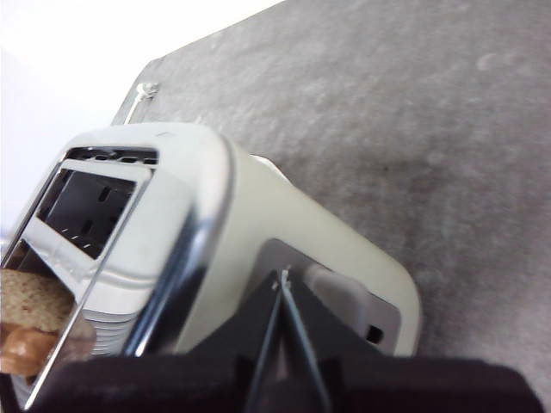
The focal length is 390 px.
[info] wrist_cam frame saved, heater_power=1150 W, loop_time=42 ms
Q1. Measure the spot at pixel (281,277) to the spot at (285,107), straight line. [cm] A rough figure will do. Write numbers in words.
A1. thirty-five centimetres

Q2. Given the spot at (440,268) and the spot at pixel (281,277), return the one farther from the camera.
A2. the spot at (440,268)

Q3. Where along the depth axis is the spot at (285,107), counting from the camera? [cm] A rough figure will do. Write numbers in words.
A3. forty-five centimetres

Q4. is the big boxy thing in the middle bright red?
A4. no, it's whitish

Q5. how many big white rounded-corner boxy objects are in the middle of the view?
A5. just one

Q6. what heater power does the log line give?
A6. the log line gives a heater power of 1150 W.

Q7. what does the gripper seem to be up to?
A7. reaching toward a white appliance-like object

